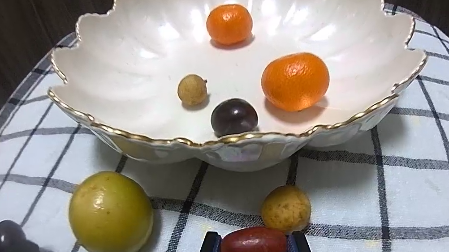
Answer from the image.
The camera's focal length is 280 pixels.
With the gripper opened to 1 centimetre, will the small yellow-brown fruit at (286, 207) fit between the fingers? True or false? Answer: False
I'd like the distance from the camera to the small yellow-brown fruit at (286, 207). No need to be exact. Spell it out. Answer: Thirteen centimetres
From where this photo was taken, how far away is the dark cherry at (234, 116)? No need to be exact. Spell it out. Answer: Sixteen centimetres
